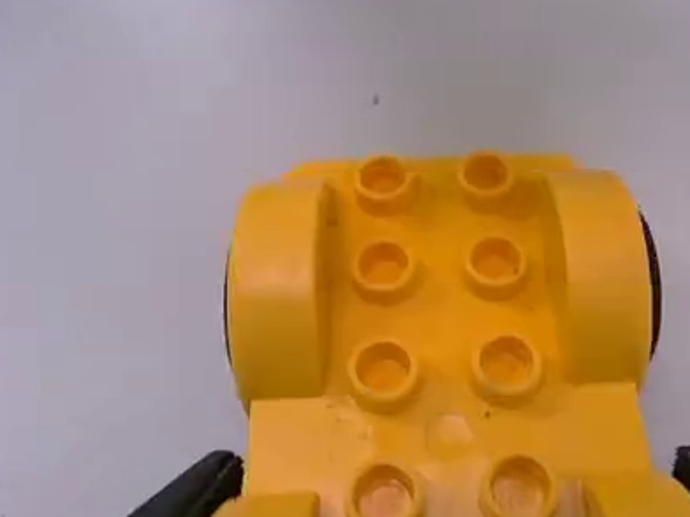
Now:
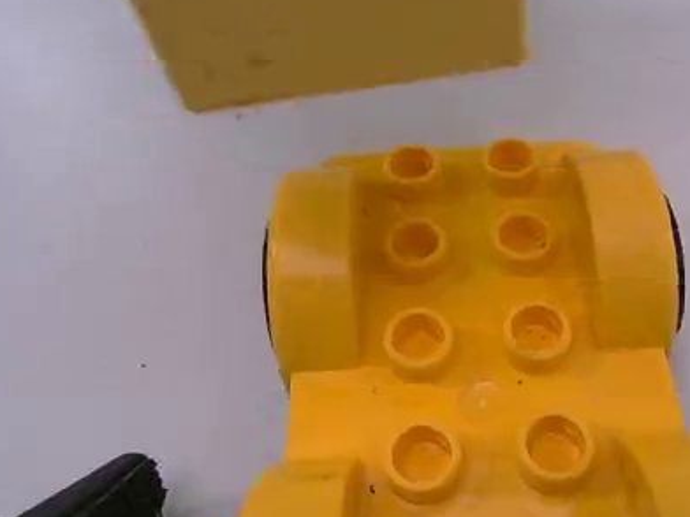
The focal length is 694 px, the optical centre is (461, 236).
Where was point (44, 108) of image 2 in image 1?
[187, 44]
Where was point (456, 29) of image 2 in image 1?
moved
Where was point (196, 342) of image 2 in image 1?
hidden
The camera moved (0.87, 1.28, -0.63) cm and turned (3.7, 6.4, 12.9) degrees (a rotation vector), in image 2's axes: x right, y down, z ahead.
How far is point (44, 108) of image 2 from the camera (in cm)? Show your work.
Same point in image 1: (187, 44)
Lens distortion: small
Corrected for the turn = (187, 44) rotated by (-3.7, -6.4, -12.9) degrees = (64, 159)
Disparity in y = 159 − 108 = 51 px
Pixels from centre = 159 − 236 = -77 px
Depth = (focal length × move down − pixels from centre × move ahead) ÷ disparity = (694 × 1.28 − (-77) × (-0.63)) ÷ 51 = (888.32 − 48.51) ÷ 51 = 839.81 ÷ 51 = 16.5 cm
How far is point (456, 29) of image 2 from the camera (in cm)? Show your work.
Same point in image 1: it moved, so can't triangulate
Depth ≈ 6.0 cm
